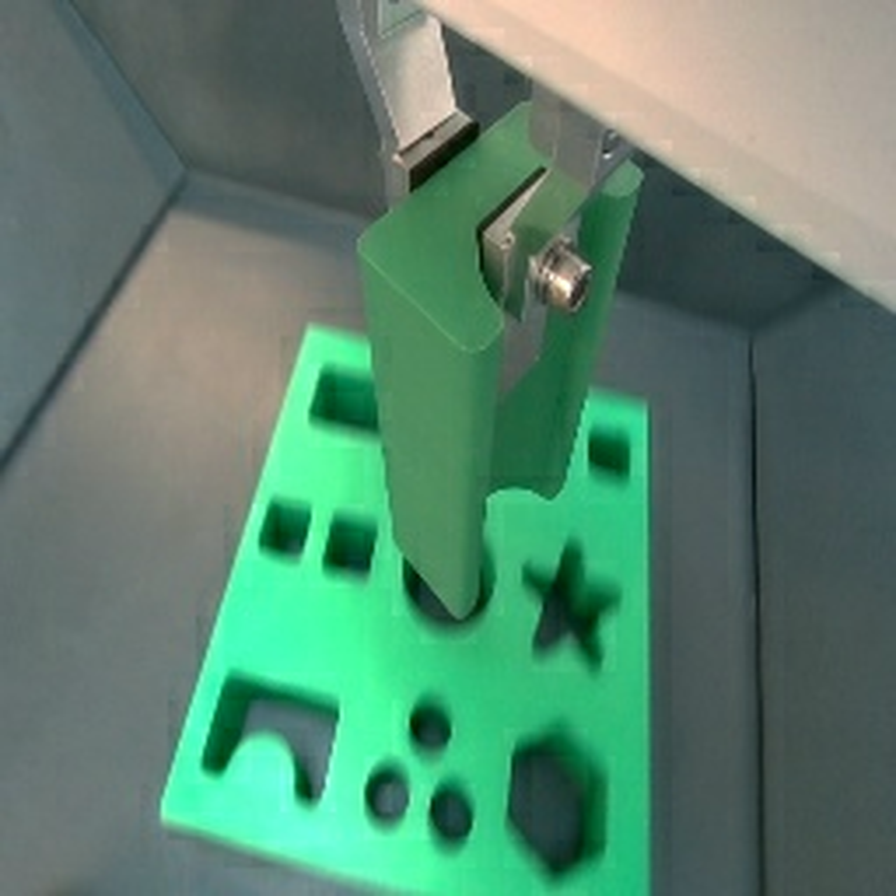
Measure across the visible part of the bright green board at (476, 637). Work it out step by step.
Actual size: about 22.8 cm
Edge pixels: (230, 582), (647, 676)
Size in the image = sqrt((647 - 230)^2 + (676 - 582)^2) = 427 px
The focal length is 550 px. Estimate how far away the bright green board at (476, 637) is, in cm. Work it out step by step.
Depth = focal length * actual size / size in the image = 550 * 22.8 / 427 = 29.4 cm
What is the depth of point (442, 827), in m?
0.292
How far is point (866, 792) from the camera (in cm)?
25.7
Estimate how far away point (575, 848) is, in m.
0.295
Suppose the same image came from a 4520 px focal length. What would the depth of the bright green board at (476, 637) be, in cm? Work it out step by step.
Depth = focal length * actual size / size in the image = 4520 * 22.8 / 427 = 241.3 cm
